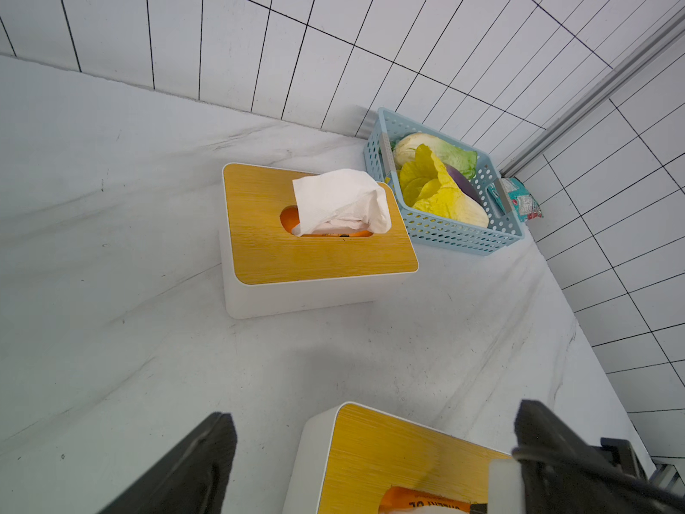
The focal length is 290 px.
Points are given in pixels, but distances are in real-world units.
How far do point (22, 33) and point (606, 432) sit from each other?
1.02 metres

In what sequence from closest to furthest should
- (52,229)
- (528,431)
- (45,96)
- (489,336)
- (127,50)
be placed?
(528,431) → (52,229) → (45,96) → (127,50) → (489,336)

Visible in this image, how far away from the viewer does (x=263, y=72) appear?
0.46m

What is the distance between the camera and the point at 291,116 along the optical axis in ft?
1.74

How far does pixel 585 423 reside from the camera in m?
0.49

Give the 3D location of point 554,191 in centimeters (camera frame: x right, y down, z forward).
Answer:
(56.2, -16.2, 73.5)

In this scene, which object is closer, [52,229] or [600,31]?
[52,229]

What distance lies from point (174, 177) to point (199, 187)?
0.094 feet

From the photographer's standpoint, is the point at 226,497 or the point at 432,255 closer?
the point at 226,497

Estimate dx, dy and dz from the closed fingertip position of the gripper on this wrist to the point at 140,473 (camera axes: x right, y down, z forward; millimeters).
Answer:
(-167, 111, 145)

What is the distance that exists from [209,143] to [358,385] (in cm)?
36.4

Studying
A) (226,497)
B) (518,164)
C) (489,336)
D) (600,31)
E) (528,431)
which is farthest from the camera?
(518,164)

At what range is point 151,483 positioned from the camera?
68 millimetres

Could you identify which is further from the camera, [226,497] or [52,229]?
[52,229]

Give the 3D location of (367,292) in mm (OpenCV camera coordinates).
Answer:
(33, 43, 369)

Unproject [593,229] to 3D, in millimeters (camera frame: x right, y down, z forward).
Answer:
(602, -62, 659)

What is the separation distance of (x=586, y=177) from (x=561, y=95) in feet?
0.63

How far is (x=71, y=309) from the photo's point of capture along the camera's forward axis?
0.27m

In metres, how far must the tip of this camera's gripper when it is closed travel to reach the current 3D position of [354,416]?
0.16

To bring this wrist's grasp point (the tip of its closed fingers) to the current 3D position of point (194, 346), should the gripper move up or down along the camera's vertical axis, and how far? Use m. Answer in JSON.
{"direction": "down", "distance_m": 0.033}

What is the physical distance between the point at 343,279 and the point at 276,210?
3.74 inches

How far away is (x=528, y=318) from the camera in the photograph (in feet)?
1.82

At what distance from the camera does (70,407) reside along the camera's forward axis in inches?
9.50

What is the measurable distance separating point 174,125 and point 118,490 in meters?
0.38

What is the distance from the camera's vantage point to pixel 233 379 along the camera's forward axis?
0.973 feet

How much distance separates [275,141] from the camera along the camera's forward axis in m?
0.47

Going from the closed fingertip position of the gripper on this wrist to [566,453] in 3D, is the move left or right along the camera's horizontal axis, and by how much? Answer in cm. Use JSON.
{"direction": "right", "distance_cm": 4.8}
